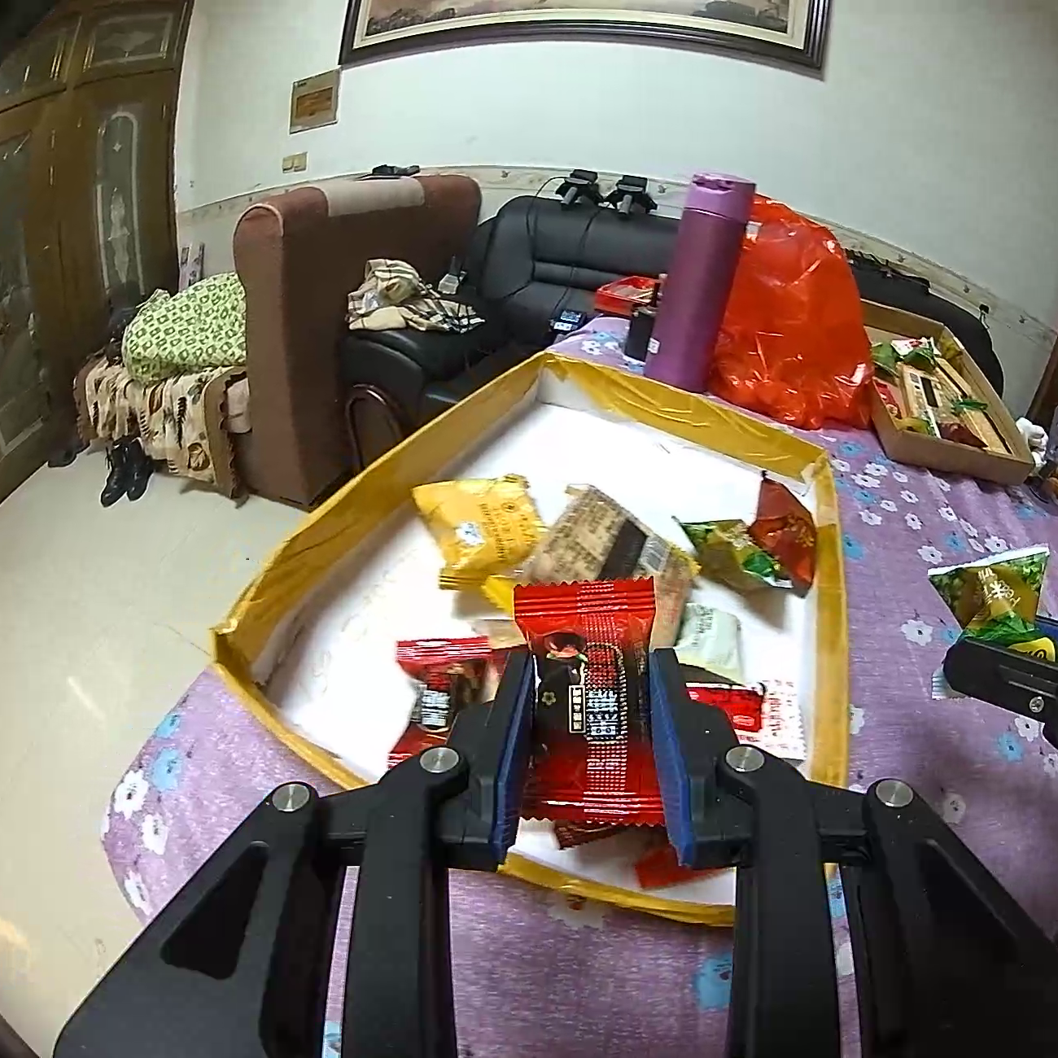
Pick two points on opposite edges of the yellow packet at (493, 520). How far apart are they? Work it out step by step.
Physical span ≈ 4.9 cm
Edge pixels: (436, 538), (535, 508)
Apparent span = √((535 − 436)² + (538 − 508)²) = 103 px
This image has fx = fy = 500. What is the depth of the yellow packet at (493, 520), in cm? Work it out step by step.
Depth = focal length × physical span / apparent span = 500 × 4.9 / 103 = 23.8 cm
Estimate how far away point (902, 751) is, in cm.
19.5
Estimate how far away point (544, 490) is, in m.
0.30
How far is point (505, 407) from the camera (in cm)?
33.8
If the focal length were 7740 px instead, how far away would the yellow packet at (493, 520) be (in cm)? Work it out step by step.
Depth = focal length × physical span / apparent span = 7740 × 4.9 / 103 = 368.2 cm
